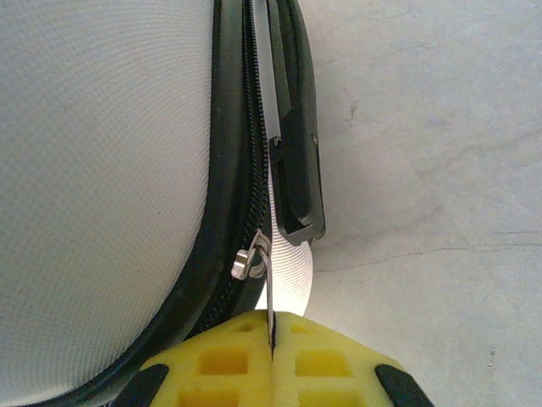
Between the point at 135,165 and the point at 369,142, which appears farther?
the point at 369,142

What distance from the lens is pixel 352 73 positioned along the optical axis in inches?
9.20

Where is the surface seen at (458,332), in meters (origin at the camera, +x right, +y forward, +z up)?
(0.086, 0.148, -0.057)

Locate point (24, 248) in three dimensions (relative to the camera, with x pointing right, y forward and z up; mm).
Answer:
(-45, 61, -8)

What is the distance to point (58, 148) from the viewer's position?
0.208 ft

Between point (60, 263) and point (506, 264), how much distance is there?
172 mm

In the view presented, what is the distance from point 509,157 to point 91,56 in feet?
0.614

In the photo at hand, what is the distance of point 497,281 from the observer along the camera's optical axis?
149 millimetres

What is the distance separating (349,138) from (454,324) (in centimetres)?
12.0

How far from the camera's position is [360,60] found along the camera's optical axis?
23.5 centimetres

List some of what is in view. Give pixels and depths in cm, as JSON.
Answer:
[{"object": "luggage", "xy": [102, 170], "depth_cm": 6.8}]

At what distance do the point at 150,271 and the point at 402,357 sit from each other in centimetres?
13.1

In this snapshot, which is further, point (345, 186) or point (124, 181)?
point (345, 186)

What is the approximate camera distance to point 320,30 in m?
0.266

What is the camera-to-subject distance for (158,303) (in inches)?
3.11

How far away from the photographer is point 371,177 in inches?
7.72

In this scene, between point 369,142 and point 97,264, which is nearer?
point 97,264

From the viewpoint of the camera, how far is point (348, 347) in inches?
2.77
